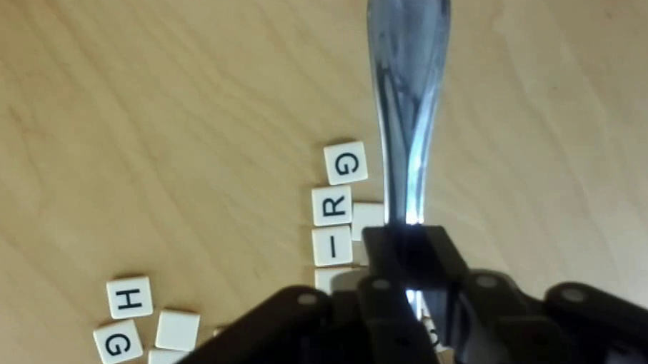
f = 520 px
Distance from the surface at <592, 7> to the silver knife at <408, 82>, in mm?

Approximately 162 mm.

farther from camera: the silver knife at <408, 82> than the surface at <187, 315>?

no

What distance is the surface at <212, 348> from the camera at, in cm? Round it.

That's 10 cm.

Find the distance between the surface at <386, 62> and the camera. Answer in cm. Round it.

Approximately 15 cm.

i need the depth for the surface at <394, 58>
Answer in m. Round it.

It's 0.15 m away.

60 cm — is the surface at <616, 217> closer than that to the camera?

yes

